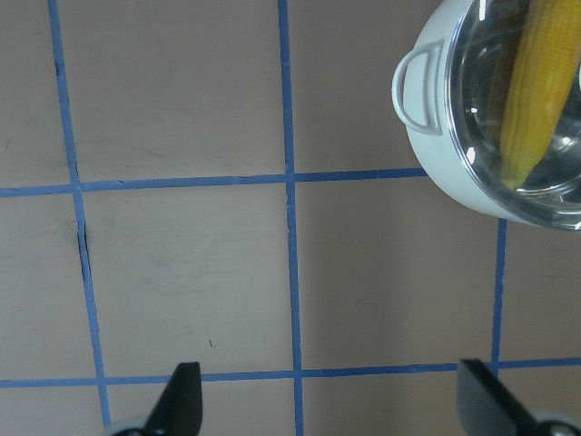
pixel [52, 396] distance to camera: 52 cm
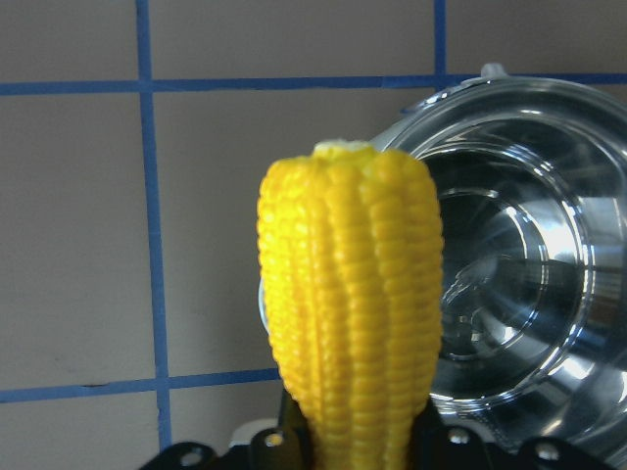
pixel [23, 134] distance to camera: 35 cm
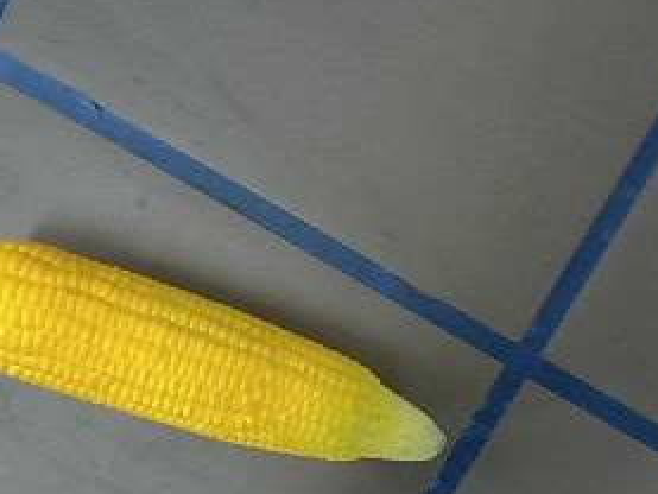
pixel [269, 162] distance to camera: 42 cm
